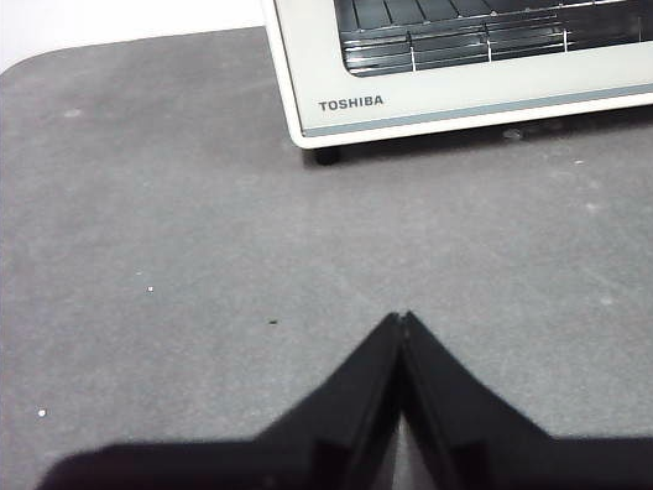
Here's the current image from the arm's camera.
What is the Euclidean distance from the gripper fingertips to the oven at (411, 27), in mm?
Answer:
263
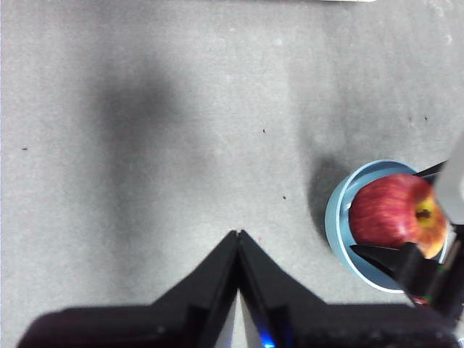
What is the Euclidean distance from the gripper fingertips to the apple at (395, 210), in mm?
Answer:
205
